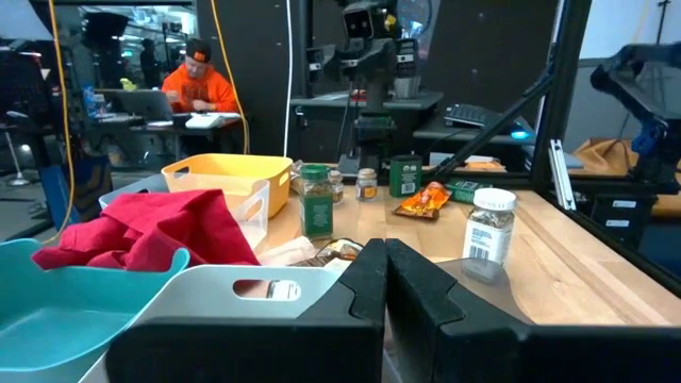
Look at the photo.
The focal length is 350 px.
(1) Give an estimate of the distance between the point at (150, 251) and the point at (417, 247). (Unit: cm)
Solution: Somewhere around 33.8 cm.
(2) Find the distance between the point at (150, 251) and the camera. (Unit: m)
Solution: 0.322 m from the camera.
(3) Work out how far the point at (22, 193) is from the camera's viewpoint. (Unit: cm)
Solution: The depth is 320.2 cm.
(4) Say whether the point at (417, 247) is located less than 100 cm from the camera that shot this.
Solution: Yes
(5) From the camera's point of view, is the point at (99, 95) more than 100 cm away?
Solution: Yes
